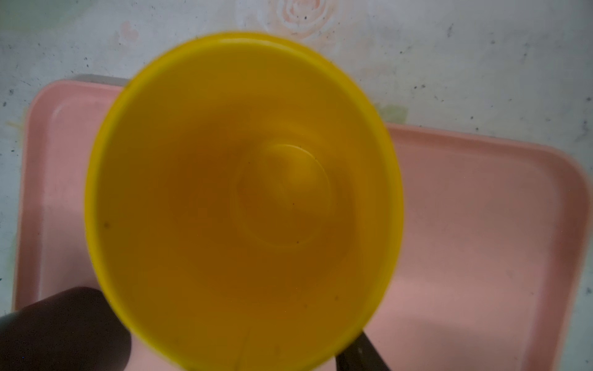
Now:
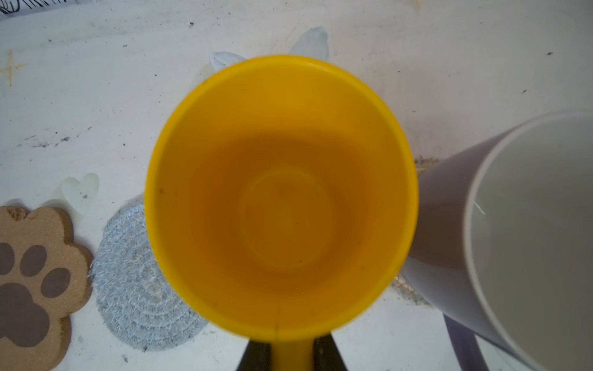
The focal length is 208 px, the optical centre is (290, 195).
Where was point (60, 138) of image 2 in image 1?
out of view
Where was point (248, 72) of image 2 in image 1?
moved
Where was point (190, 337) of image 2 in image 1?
out of view
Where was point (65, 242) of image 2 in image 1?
out of view
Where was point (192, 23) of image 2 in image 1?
out of view
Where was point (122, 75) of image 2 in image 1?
out of view
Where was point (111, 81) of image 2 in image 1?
out of view
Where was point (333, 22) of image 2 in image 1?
out of view
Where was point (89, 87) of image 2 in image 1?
out of view
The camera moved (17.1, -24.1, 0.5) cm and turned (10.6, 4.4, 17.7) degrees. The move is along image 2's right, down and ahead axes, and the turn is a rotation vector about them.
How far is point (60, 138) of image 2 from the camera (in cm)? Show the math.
Same point in image 1: out of view, so can't triangulate
Depth ~ 18.3 cm
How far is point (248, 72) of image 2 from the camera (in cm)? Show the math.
Same point in image 1: it moved, so can't triangulate
Depth ~ 6.9 cm
